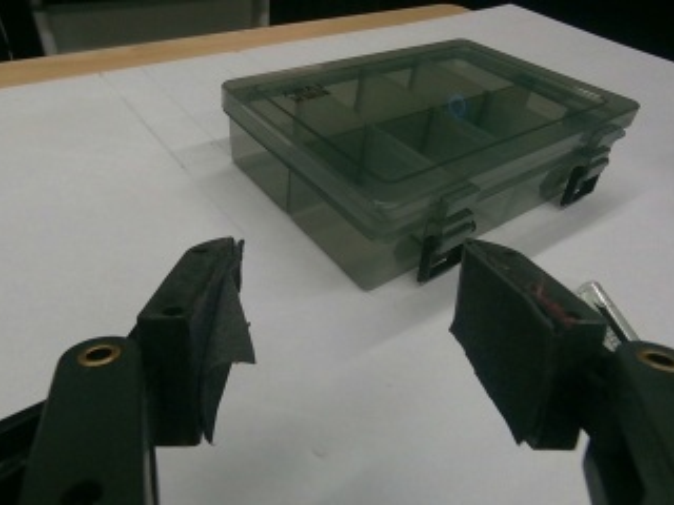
shallower of the spot at [392, 485] and the spot at [1, 179]: spot at [392, 485]
proximity winner the spot at [668, 129] vs the spot at [394, 142]: spot at [394, 142]
farthest of the spot at [241, 455] and the spot at [449, 264]: spot at [449, 264]
the spot at [306, 438] z-depth (mm): 150
the spot at [394, 142] → the spot at [392, 485] length (mm): 147
